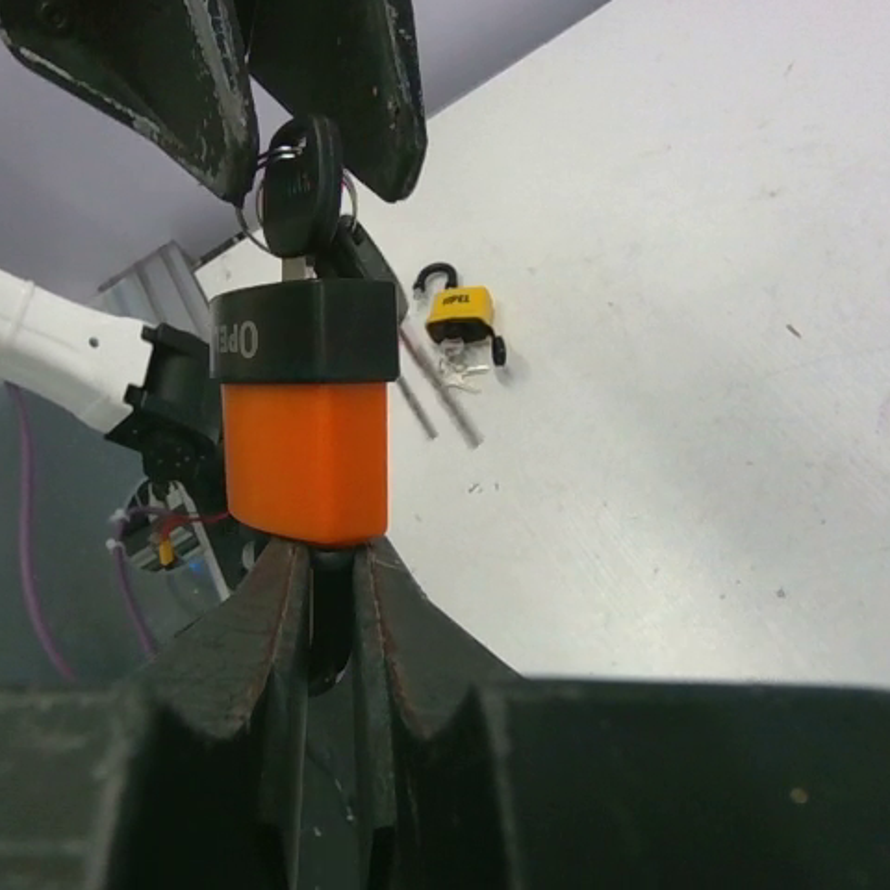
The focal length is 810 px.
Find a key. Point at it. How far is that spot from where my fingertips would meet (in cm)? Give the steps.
Where the fingertips would meet: at (330, 542), depth ~ 14.9 cm
Key: at (301, 190), depth ~ 13.3 cm
Forward = object depth - fingertip depth = 13.3 - 14.9 = -1.6 cm
Right of the fingertips ~ -0.4 cm
Down from the fingertips ~ -6.0 cm
Distance = sqrt(forward**2 + right**2 + down**2) = sqrt((-1.6)**2 + (-0.4)**2 + (-6.0)**2) = 6.2 cm
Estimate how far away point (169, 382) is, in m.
0.521
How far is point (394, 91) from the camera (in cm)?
14.9
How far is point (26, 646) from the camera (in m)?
0.641
